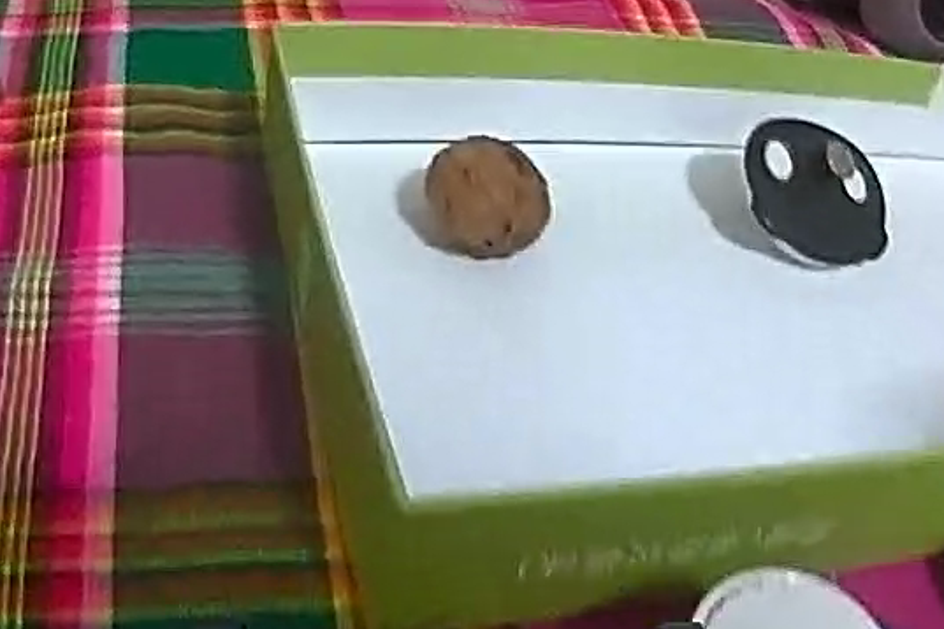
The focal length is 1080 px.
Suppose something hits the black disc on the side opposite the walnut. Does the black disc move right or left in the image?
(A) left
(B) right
(A)
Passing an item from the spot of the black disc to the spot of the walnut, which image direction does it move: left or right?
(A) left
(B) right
(A)
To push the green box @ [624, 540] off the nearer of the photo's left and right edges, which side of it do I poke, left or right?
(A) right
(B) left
(B)
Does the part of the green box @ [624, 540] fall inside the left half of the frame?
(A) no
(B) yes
(A)
